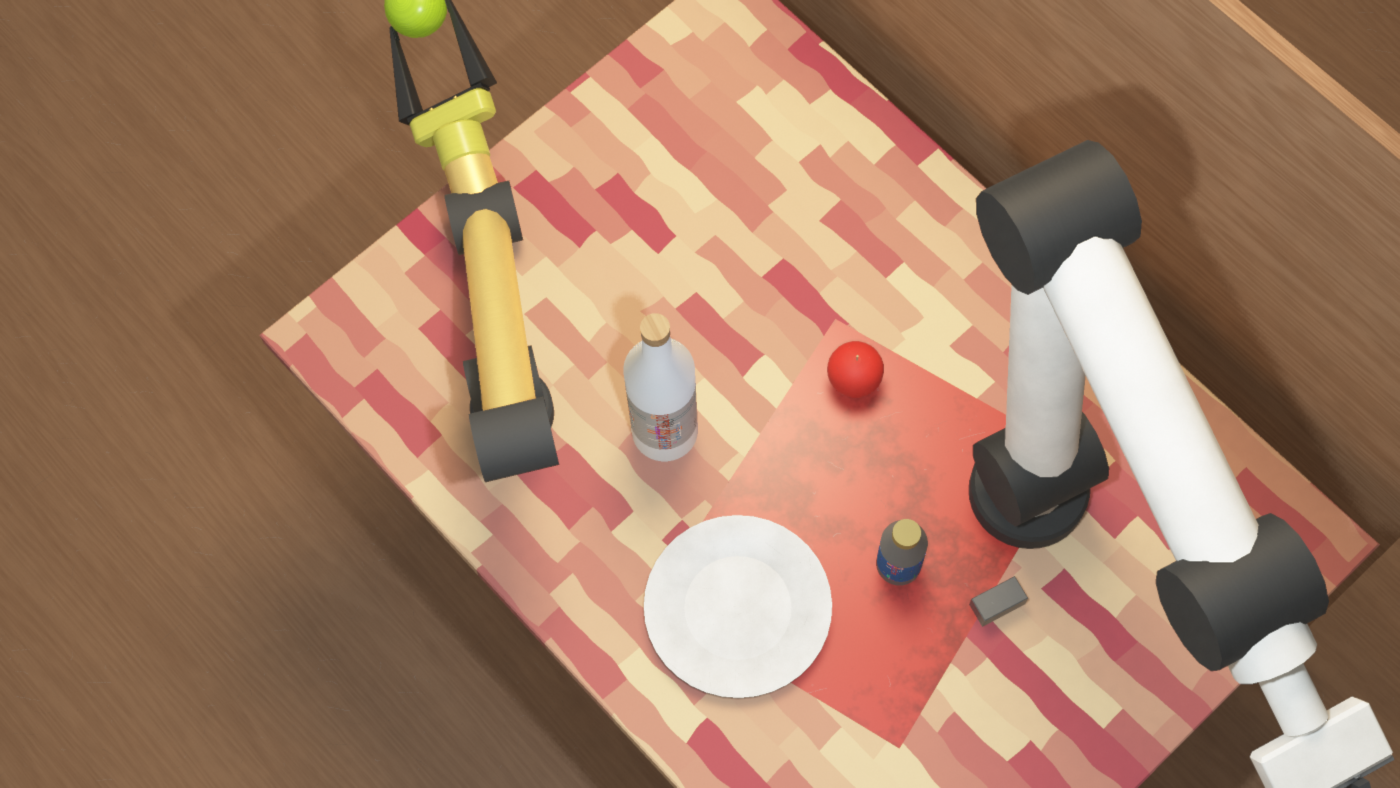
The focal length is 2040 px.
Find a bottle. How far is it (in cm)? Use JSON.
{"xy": [661, 392], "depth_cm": 214.1}
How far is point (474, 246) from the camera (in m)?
2.311
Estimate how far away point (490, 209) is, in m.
2.360
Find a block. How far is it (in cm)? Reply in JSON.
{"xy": [998, 601], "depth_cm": 223.1}
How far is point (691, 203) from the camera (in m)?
2.443
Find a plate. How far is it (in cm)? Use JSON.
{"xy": [737, 606], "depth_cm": 225.7}
